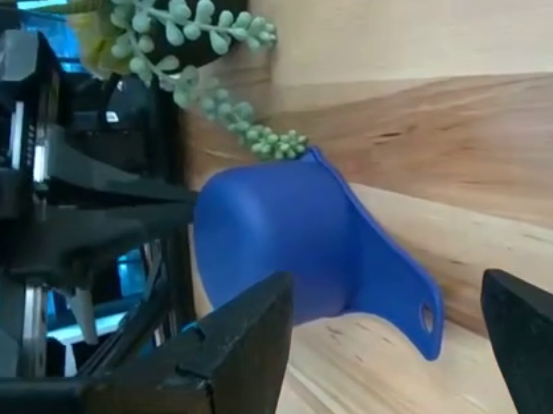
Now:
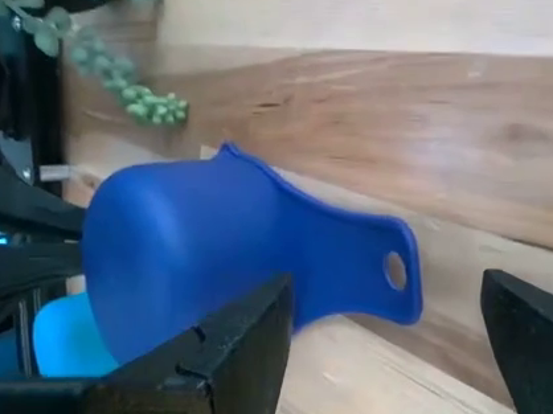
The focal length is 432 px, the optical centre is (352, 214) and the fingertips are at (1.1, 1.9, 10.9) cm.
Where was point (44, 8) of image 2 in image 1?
[179, 68]
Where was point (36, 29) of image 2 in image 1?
[174, 87]
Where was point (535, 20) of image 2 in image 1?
out of view
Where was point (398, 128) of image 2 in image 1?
[538, 150]
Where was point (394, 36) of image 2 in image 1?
[528, 58]
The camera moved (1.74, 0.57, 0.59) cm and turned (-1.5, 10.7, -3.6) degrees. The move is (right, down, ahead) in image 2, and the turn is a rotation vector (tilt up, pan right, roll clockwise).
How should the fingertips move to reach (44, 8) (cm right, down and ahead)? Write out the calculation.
Match in image 1: (179, 68)
Lens distortion: too large to triangulate
Depth by eye: about 20.7 cm
Right of the camera: about -15.0 cm
Down from the camera: about -10.0 cm
Offset = (right, down, depth) - fingertips = (-15.0, -10.0, 20.7) - (1.1, 1.9, 10.9) = (-16.1, -11.9, 9.8) cm
Between the fingers? no
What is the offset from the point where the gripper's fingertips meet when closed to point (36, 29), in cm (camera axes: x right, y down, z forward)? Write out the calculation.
Match in image 1: (174, 87)
Lens distortion: too large to triangulate
Depth by eye: about 21.2 cm
Right of the camera: about -15.7 cm
Down from the camera: about -9.2 cm
Offset = (right, down, depth) - fingertips = (-15.7, -9.2, 21.2) - (1.1, 1.9, 10.9) = (-16.8, -11.1, 10.3) cm
Between the fingers? no
